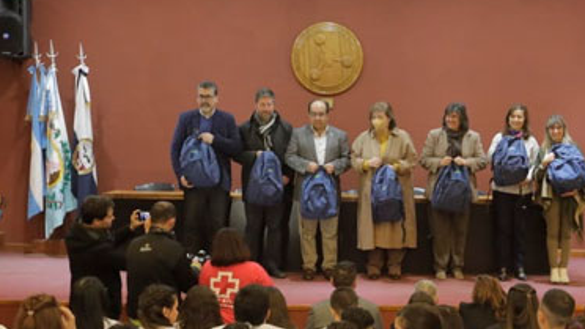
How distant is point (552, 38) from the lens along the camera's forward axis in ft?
30.5

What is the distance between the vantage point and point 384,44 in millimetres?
9357

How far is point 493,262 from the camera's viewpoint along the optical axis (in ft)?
26.2

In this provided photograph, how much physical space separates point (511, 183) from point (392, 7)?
2445mm

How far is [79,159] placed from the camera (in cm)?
912

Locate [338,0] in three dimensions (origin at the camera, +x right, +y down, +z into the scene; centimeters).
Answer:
(43, -152, 931)

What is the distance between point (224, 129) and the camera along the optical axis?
7.66 meters

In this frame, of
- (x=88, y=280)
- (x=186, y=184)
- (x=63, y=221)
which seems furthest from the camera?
(x=63, y=221)

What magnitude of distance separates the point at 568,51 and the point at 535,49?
1.03 feet

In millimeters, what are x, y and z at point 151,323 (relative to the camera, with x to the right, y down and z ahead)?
(-628, 710, 4490)

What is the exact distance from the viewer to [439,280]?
7.69m

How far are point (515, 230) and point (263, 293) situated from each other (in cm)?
383

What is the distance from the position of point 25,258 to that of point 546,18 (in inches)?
206

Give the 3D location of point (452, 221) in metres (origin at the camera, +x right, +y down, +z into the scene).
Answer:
(1.25, 0.44, 7.75)

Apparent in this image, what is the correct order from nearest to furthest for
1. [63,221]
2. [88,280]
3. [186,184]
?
[88,280] → [186,184] → [63,221]

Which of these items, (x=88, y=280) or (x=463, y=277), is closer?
(x=88, y=280)

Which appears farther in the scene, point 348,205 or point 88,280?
point 348,205

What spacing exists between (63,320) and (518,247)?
4423 millimetres

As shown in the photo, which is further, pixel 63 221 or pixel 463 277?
pixel 63 221

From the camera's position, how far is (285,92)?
30.8 feet

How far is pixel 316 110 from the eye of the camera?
765 cm

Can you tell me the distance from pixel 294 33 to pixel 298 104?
0.66 m

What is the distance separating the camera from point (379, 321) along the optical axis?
204 inches
